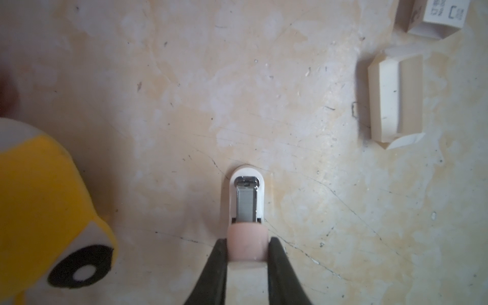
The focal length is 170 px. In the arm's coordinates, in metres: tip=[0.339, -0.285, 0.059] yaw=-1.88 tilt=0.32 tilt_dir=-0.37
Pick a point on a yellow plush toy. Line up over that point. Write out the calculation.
Yellow plush toy: pixel (58, 243)
Going straight down, the gripper lands at: (246, 250)
Offset right in the picture ≈ -0.100 m
Offset up in the picture ≈ 0.006 m
Picture right, in the arm's axes = (cos(yaw), sin(yaw)) = (cos(-1.88), sin(-1.88)) = (-0.304, -0.953)
Picture up, in the arm's axes = (-sin(yaw), cos(yaw)) = (0.953, -0.304)
Move = offset right × picture right + offset up × picture up = -0.100 × (-0.304, -0.953) + 0.006 × (0.953, -0.304) = (0.036, 0.093) m
Goal = tip + move = (0.339, -0.285) + (0.036, 0.093) = (0.375, -0.192) m
Length of the move = √(0.036² + 0.093²) = 0.100 m
Already lined up (within 0.02 m)? 0.100 ≥ 0.02, so no
